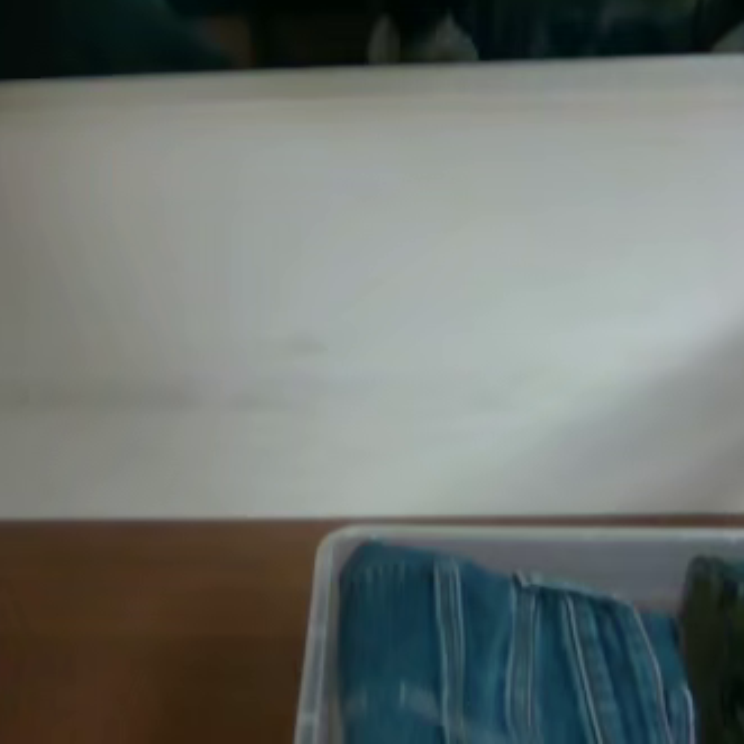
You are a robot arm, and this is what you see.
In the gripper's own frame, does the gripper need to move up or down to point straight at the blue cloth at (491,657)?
In the tool frame, pointing straight at the blue cloth at (491,657) requires the gripper to move down.

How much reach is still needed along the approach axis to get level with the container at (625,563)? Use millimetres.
The approach-axis offset between the TCP and the container at (625,563) is 256 millimetres.

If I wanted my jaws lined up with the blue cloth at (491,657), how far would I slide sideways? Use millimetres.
Seen from the wrist camera, the blue cloth at (491,657) is offset from the fingertips by 79 millimetres right.

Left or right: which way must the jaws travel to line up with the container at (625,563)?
To grasp the container at (625,563), the jaws have to slide right.

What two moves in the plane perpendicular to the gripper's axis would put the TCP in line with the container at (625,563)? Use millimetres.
The in-plane displacement from the gripper axis to the container at (625,563) amounts to 172 millimetres right and 232 millimetres down.

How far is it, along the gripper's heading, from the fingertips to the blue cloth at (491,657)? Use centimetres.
The approach depth from the fingertips to the blue cloth at (491,657) is about 18.5 centimetres.

